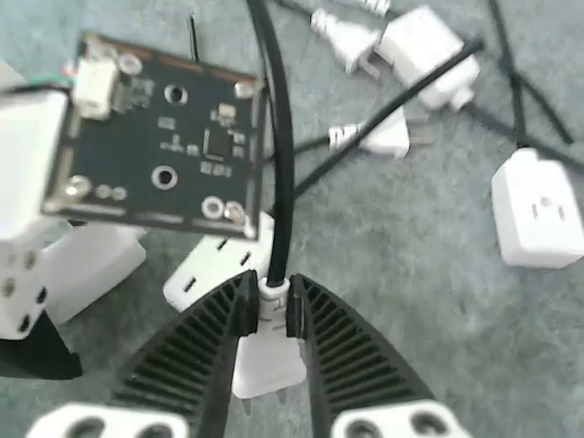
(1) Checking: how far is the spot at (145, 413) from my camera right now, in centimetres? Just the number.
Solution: 7.3
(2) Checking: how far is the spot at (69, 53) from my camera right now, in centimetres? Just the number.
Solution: 23.0
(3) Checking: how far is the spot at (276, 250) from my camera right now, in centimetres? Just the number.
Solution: 12.1
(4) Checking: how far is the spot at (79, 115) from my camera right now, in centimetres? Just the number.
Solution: 7.4
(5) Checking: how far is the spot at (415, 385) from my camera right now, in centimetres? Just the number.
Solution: 8.5
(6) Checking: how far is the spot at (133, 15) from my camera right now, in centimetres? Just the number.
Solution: 24.0
